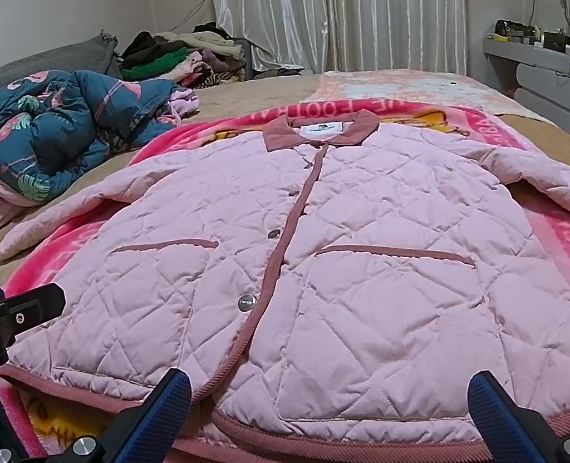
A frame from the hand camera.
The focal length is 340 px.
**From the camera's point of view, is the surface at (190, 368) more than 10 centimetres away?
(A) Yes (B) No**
(A) Yes

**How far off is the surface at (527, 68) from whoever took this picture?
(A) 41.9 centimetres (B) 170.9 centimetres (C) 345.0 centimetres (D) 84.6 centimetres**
(B) 170.9 centimetres

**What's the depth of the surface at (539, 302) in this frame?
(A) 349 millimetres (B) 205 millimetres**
(B) 205 millimetres

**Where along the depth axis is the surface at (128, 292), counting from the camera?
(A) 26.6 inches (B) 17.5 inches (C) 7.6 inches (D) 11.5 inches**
(D) 11.5 inches

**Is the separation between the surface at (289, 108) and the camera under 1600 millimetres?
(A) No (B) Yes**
(B) Yes

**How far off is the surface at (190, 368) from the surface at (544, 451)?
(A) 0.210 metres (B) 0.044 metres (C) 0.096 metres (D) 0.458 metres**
(A) 0.210 metres

